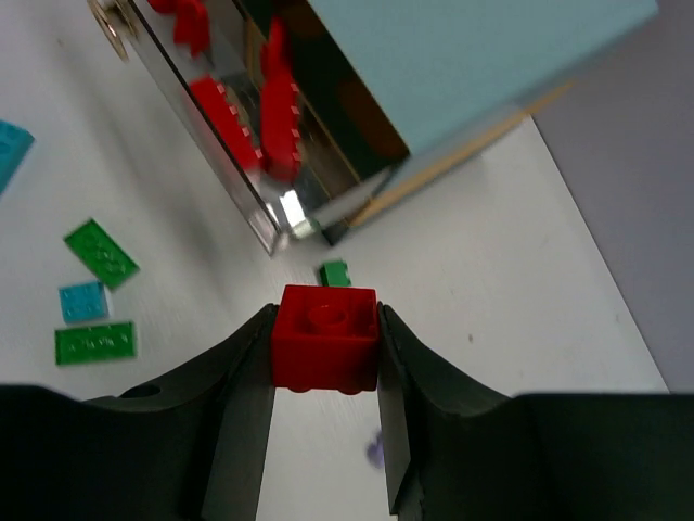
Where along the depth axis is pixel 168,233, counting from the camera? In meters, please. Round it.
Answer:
It's 0.42 m away.
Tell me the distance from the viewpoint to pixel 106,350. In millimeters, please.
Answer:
Somewhere near 381 mm.
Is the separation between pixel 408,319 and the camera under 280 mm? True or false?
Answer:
False.
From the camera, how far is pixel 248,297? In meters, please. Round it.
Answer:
Somewhere near 0.43 m.
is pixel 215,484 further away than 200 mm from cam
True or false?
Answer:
False.
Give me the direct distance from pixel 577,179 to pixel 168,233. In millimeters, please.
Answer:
Approximately 477 mm.
